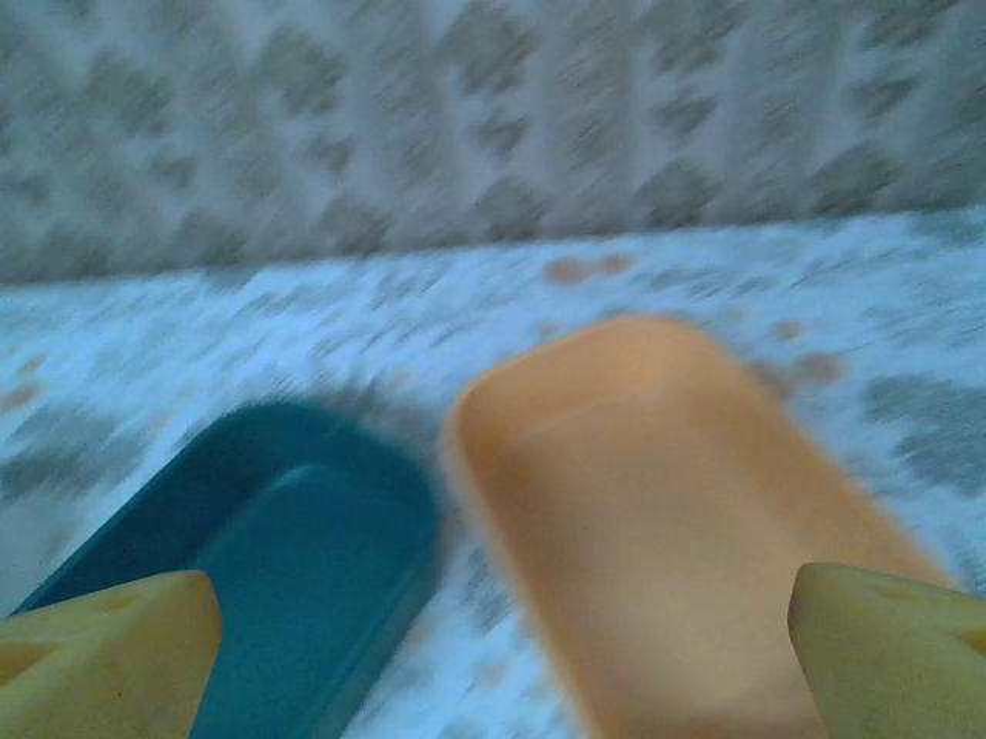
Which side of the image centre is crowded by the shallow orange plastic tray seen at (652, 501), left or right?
Right
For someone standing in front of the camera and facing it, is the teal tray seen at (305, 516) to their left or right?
Right
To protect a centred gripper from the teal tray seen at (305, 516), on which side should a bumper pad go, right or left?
Left
